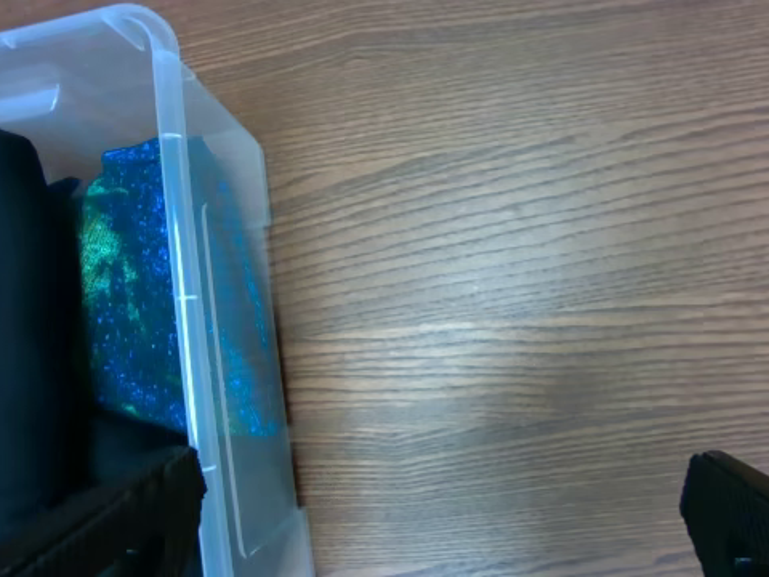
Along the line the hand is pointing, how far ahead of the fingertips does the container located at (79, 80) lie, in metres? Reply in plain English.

Counting only the direction the gripper points, the container is ahead of the jaw tips by 0.249 m.

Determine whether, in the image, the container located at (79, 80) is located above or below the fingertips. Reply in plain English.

In the image, the container located at (79, 80) is above the fingertips.

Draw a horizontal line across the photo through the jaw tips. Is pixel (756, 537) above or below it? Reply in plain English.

Pixel (756, 537) appears below the jaw tips in the photo.

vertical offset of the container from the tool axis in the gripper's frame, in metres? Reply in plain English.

In the gripper's frame, the container sits relative to its pointing line, up or down, at 0.056 m up.

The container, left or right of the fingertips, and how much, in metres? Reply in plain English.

The lateral move that lines the hand up with the container is 0.213 m to the left.

